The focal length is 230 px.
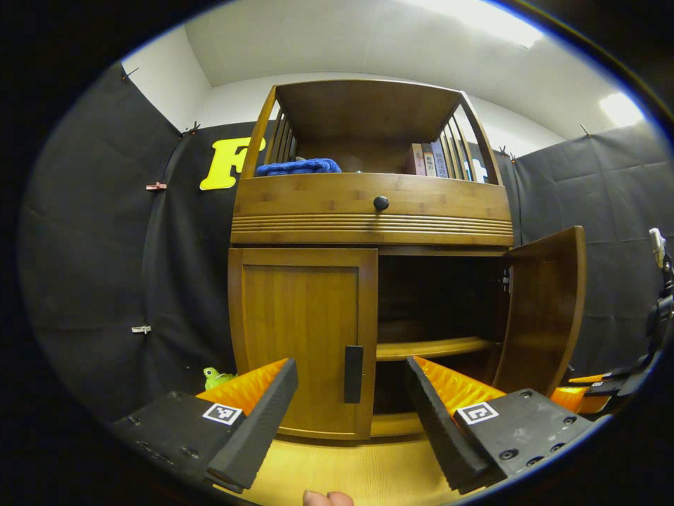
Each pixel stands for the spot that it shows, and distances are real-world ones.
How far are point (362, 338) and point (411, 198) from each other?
0.888ft

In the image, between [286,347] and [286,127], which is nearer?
[286,347]

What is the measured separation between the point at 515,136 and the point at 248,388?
1.734 m

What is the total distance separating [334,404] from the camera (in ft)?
1.088

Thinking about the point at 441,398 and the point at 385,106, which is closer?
the point at 441,398

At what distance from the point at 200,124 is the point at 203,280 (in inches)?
37.37

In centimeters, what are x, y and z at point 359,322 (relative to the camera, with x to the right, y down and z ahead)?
(3.5, 12.4, 33.9)

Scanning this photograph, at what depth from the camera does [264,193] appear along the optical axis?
0.365m

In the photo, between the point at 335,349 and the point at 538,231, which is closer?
the point at 335,349

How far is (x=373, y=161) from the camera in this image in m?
0.762

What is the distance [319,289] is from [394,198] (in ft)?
0.675

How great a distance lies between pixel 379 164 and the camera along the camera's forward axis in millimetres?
760

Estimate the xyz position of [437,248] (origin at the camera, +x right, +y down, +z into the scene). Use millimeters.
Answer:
(166, -9, 345)

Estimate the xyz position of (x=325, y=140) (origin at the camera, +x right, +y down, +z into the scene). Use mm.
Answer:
(-51, -492, 772)

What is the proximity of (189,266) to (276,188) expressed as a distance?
682 mm

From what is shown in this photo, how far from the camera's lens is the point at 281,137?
596 millimetres

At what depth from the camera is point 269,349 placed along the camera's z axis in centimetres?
34.5

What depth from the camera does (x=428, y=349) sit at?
33.6cm

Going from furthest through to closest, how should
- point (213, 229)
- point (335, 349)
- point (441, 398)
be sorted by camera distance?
point (213, 229), point (335, 349), point (441, 398)

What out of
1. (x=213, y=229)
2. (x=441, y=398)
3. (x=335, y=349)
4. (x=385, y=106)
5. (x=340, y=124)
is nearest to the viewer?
(x=441, y=398)

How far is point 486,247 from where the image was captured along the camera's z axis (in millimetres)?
338

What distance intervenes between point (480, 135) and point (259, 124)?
1.795 feet

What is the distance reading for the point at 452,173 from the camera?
1.940ft
